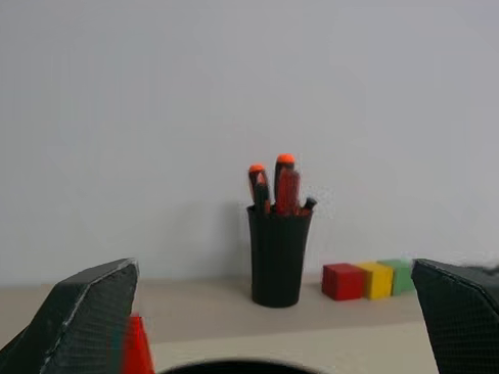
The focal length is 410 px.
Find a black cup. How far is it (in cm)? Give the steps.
Location: (279, 290)
Endpoints: (271, 307), (279, 215)
Size in pixels = √((279 - 271)² + (307 - 215)²) = 92 px
Real size ≈ 11.7 cm
Distance from the camera = focal length × real size / size in pixels = 410 × 11.7 / 92 = 52.1 cm
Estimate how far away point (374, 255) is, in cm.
65.4
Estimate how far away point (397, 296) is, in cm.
55.6
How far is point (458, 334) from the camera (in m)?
0.080
